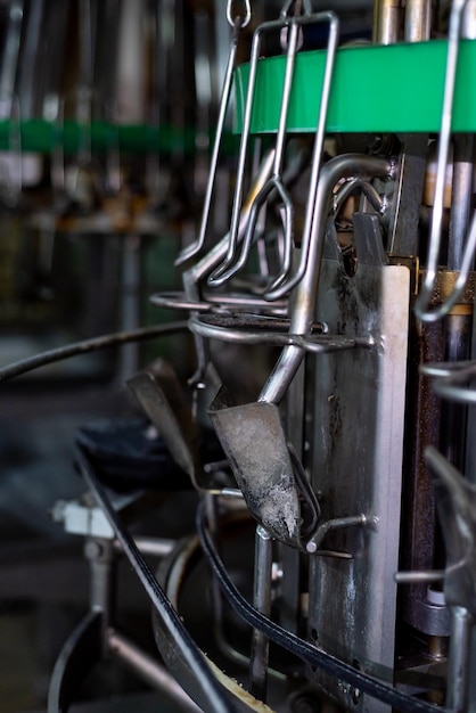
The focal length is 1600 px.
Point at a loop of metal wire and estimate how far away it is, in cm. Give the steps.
Location: (277, 175)
Endpoints: (265, 296), (306, 9)
Size in the image = sqrt((306 - 265)^2 + (296 - 9)^2) = 290 px
True size: about 21.4 cm
Distance = focal length * true size / size in the image = 1600 * 21.4 / 290 = 118.1 cm
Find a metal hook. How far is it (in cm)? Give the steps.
Location: (314, 165)
Endpoints: (280, 297), (335, 15)
Size in the image = sqrt((335 - 280)^2 + (297 - 15)^2) = 287 px
True size: about 20.6 cm
Distance = focal length * true size / size in the image = 1600 * 20.6 / 287 = 114.8 cm
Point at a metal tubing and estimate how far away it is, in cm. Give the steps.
Location: (314, 263)
Endpoints: (271, 402), (353, 154)
Size in the image = sqrt((353 - 271)^2 + (402 - 154)^2) = 261 px
True size: about 19.1 cm
Distance = focal length * true size / size in the image = 1600 * 19.1 / 261 = 117.1 cm
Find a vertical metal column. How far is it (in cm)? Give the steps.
Location: (261, 607)
Endpoints: (259, 696), (263, 527)
Size in the image = sqrt((263 - 259)^2 + (696 - 527)^2) = 169 px
True size: about 13.0 cm
Distance = focal length * true size / size in the image = 1600 * 13.0 / 169 = 123.1 cm
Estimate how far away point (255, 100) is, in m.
1.255
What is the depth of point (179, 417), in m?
1.391
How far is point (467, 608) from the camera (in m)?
1.064
